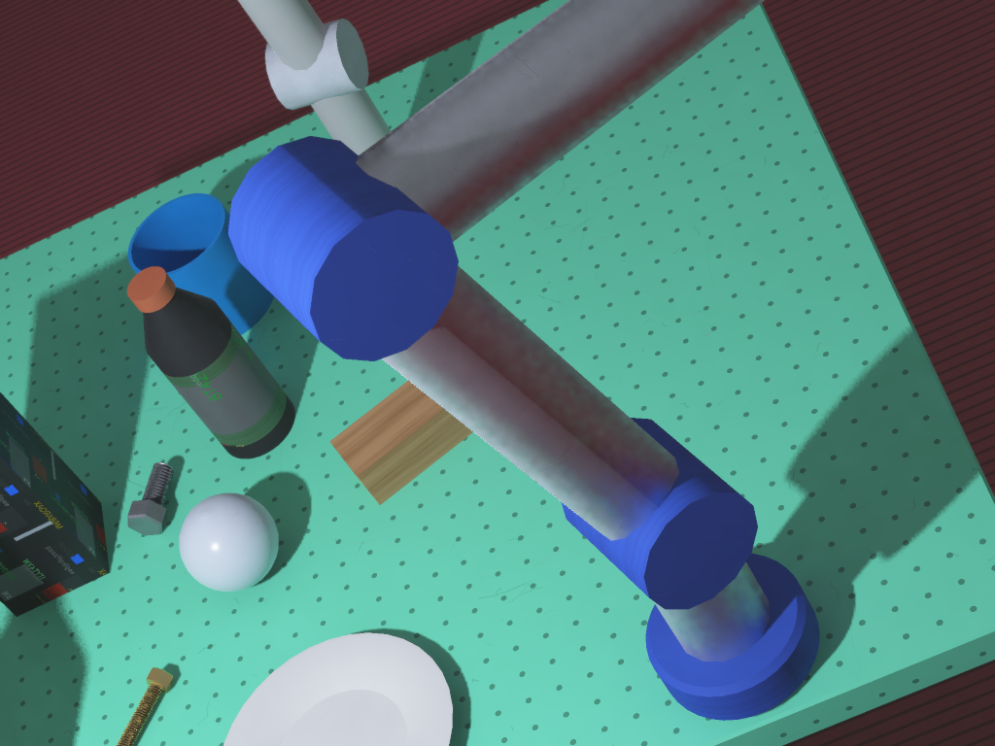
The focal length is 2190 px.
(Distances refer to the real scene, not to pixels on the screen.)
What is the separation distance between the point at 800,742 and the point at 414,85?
27.21 inches

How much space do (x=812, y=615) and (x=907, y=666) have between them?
62 millimetres

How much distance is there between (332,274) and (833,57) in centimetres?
167.3

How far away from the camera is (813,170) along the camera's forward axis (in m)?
1.525

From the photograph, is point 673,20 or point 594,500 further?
point 594,500

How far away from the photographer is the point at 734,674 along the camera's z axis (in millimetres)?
1248

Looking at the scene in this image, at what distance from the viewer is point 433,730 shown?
133.8cm

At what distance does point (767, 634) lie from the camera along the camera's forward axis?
4.119 feet

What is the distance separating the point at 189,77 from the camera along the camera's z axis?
9.909 ft

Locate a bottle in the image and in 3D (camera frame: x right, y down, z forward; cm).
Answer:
[211, 366], at (-19.6, -0.4, 150.2)

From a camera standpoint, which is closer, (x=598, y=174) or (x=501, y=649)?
(x=501, y=649)

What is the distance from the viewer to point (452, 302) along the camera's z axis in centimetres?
101.1

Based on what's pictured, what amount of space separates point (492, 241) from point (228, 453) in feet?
0.810

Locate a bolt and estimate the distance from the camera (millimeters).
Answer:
(146, 704), 1448 millimeters

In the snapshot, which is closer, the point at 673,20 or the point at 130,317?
the point at 673,20

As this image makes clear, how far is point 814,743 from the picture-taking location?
196.8 centimetres

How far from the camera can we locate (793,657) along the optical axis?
4.095 feet

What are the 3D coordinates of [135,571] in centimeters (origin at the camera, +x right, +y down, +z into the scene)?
(-25.5, 14.0, 154.7)

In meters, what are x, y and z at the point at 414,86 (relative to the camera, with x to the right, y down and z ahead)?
(-0.067, -0.231, 1.766)
